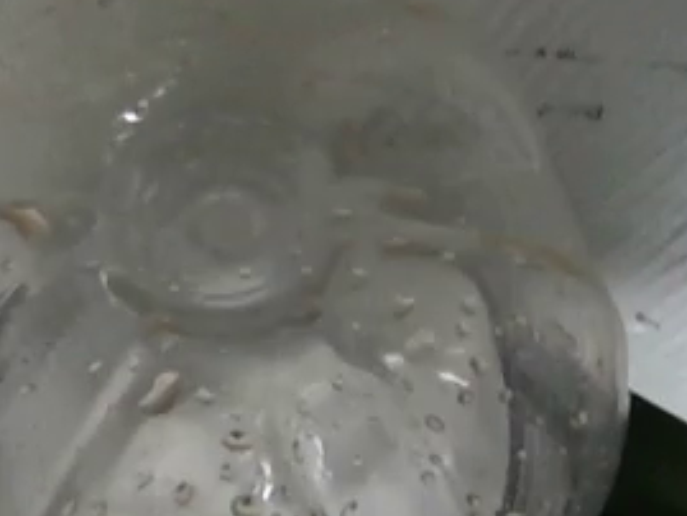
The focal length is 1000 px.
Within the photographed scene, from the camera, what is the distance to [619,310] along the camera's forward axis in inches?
6.28

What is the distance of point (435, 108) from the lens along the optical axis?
10.5 cm

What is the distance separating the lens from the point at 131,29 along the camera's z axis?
103mm

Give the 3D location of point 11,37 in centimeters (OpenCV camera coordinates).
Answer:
(-3.7, -2.4, 10.7)

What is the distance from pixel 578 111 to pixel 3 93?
6.7cm

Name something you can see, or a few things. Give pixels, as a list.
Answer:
- short clear plastic bottle (226,427)

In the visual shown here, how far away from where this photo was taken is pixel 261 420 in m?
0.082

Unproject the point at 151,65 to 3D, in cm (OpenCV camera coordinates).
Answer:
(-2.0, -2.0, 10.3)

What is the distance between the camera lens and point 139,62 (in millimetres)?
103

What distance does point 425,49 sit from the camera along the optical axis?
0.106 metres

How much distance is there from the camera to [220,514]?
7.9 cm

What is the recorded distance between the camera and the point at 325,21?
10.4 centimetres
